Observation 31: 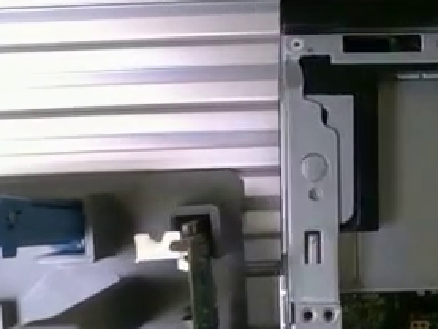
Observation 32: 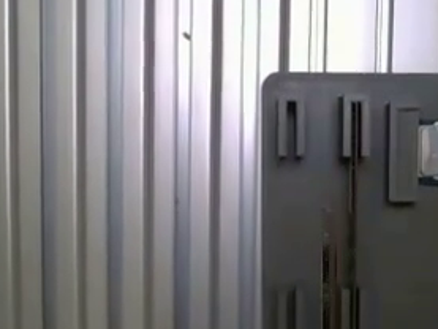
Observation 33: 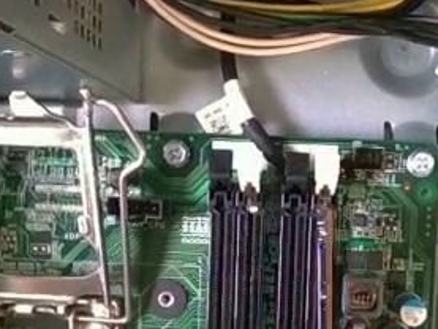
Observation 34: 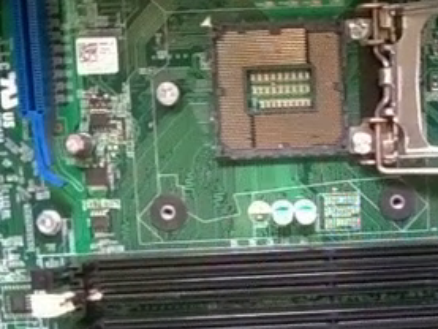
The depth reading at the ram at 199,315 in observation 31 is 304 millimeters.
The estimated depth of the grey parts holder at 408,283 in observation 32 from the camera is 357 millimeters.
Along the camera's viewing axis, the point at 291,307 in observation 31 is 206 millimeters out.
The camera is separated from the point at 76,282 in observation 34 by 195 millimeters.
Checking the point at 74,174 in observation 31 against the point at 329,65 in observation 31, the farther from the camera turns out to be the point at 74,174 in observation 31.
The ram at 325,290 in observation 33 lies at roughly 170 millimeters from the camera.
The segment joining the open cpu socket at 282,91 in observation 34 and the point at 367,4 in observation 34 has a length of 37 millimeters.
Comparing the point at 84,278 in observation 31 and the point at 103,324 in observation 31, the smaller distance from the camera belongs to the point at 103,324 in observation 31.
